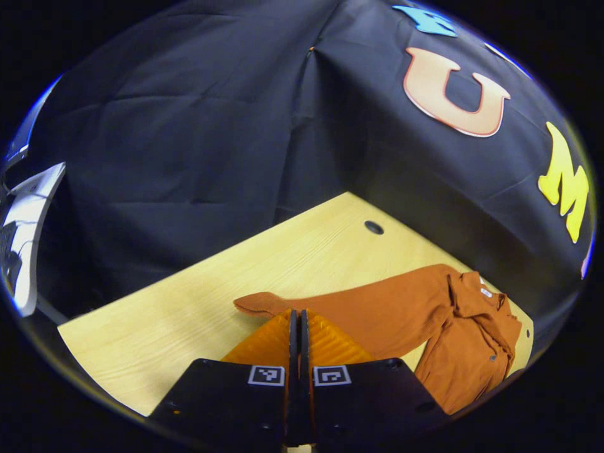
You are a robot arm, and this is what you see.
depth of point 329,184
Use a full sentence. Seen from the camera, point 329,184 lies at a depth of 23.1 in.
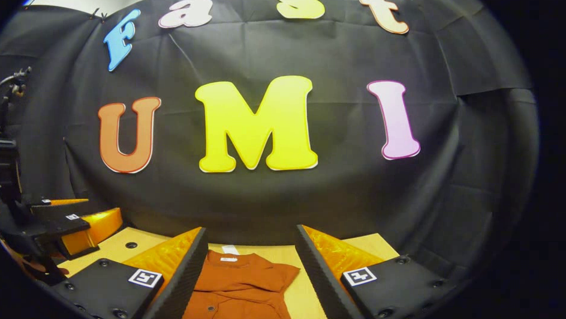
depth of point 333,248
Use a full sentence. Seen from the camera, point 333,248 lies at a depth of 4.4 in.
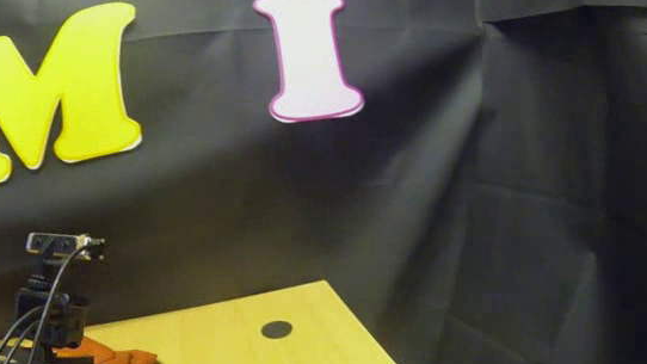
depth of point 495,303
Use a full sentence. Seen from the camera, point 495,303 lies at a depth of 29.4 in.
